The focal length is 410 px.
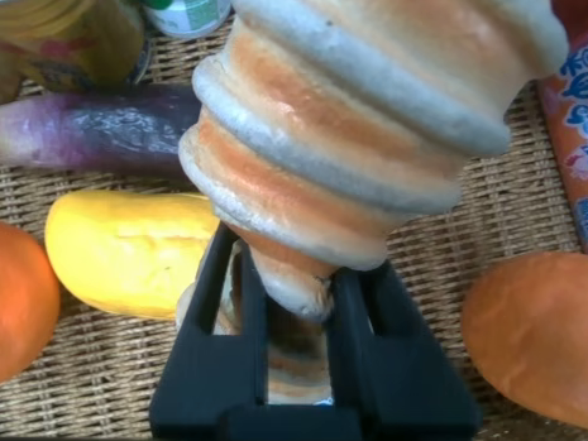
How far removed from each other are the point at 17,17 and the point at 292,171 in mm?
129

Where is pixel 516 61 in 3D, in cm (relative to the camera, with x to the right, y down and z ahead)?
(4.1, -2.9, 7.9)

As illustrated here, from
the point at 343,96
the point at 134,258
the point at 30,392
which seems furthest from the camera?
the point at 30,392

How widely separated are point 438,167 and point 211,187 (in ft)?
0.152

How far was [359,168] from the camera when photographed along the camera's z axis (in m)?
0.079

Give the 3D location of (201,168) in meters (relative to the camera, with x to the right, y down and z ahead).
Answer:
(-0.020, -0.011, 0.089)

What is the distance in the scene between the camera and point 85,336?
20.4 centimetres

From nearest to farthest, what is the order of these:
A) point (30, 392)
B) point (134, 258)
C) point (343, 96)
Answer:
point (343, 96)
point (134, 258)
point (30, 392)

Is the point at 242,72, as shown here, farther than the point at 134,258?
No

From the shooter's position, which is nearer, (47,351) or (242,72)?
(242,72)

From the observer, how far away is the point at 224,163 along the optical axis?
0.086 metres

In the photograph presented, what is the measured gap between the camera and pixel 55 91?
194mm

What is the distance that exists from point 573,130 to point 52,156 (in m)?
0.259

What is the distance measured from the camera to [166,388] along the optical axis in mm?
70

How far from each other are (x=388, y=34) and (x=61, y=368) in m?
0.217

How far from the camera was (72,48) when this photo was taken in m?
0.161

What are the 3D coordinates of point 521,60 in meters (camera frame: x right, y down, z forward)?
(0.042, -0.030, 0.079)

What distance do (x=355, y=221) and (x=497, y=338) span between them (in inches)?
4.84

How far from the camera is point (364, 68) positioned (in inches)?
2.74

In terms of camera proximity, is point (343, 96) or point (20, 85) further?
point (20, 85)

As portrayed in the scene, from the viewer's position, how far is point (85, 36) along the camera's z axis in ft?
0.520

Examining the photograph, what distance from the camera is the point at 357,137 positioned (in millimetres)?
78

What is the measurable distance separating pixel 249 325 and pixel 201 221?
95 millimetres
